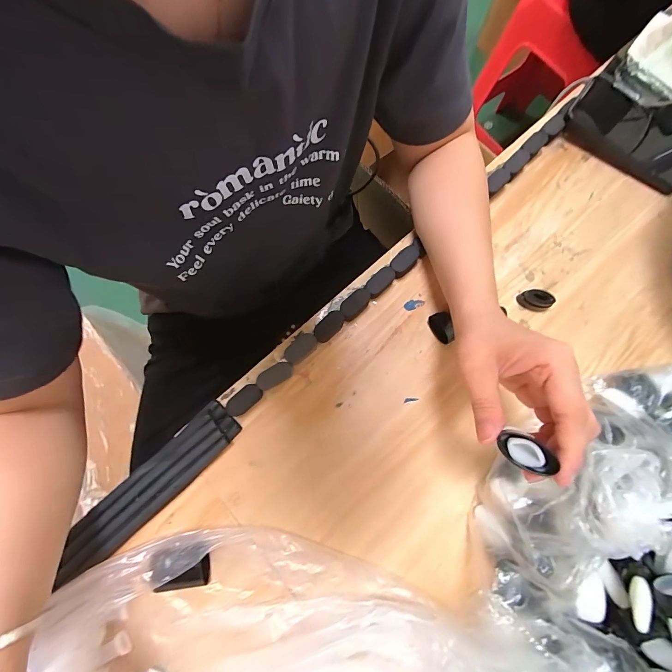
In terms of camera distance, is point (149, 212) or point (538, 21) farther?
point (538, 21)

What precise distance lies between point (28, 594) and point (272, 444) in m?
0.186

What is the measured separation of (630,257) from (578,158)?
0.144m

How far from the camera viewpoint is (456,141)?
318mm

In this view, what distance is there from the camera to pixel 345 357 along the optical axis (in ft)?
1.081

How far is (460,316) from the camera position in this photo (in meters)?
0.250

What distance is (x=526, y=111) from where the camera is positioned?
1.273 m

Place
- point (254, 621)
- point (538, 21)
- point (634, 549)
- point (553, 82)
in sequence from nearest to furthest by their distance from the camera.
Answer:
point (634, 549), point (254, 621), point (538, 21), point (553, 82)

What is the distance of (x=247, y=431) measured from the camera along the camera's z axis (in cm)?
30.9

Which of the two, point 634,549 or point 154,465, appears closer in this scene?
point 634,549

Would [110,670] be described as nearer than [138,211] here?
No

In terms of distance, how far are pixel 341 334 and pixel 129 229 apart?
20.5 centimetres

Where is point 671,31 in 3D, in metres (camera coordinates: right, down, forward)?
(0.414, -0.375, 0.379)

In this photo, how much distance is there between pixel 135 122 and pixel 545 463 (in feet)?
0.981

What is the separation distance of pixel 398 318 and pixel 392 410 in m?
0.100

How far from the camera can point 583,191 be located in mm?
381

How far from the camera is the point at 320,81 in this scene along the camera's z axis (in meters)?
0.204

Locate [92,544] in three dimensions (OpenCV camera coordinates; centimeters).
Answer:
(-21.9, 18.7, 27.6)

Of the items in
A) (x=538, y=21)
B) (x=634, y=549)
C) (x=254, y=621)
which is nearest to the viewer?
(x=634, y=549)

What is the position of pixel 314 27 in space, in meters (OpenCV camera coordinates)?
(-0.012, -0.177, 0.176)

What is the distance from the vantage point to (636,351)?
0.339m

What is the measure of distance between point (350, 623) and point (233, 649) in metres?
0.106

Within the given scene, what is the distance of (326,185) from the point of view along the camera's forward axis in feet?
0.956
